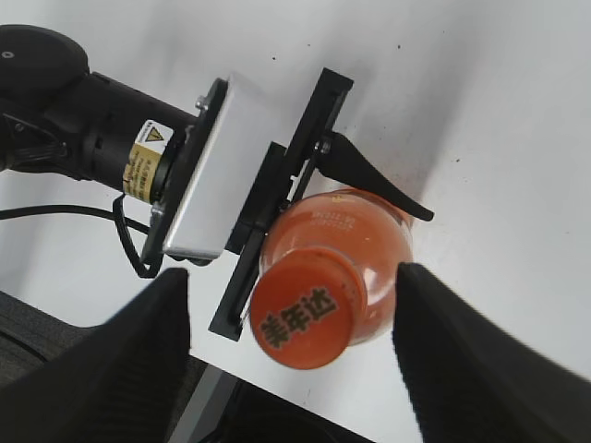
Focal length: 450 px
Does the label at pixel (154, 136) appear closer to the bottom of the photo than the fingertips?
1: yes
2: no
2
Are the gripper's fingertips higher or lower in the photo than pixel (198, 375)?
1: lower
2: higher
2
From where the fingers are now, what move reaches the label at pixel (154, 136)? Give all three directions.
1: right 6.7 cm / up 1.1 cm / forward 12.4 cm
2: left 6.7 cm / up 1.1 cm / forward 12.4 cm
2
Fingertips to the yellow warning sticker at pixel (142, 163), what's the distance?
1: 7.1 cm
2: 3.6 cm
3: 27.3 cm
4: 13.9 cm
4
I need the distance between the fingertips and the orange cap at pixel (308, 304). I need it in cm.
0.7 cm
